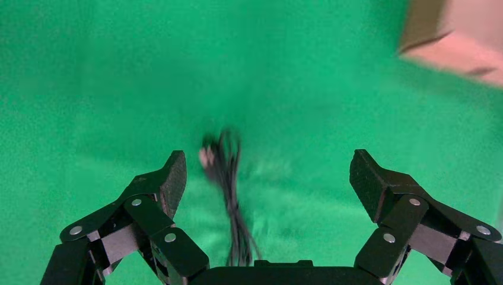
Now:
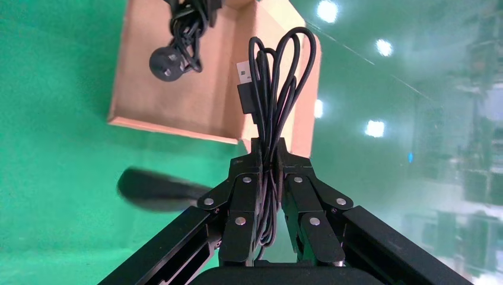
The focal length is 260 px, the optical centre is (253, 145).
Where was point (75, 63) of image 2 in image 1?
out of view
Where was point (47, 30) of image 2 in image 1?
out of view
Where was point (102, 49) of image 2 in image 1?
out of view
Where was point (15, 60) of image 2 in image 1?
out of view
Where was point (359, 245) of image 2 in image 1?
on the gripper
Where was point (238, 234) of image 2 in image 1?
on the gripper
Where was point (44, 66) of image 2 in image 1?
out of view
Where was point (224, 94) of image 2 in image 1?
out of view
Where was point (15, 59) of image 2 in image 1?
out of view
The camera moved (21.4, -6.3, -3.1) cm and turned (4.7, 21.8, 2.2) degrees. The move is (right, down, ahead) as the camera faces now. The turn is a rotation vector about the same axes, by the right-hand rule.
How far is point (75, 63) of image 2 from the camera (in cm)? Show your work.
In image 1: out of view, so can't triangulate
Depth by eye ≈ 30.0 cm
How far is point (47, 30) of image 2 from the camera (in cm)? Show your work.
In image 1: out of view, so can't triangulate
Depth by eye ≈ 28.5 cm
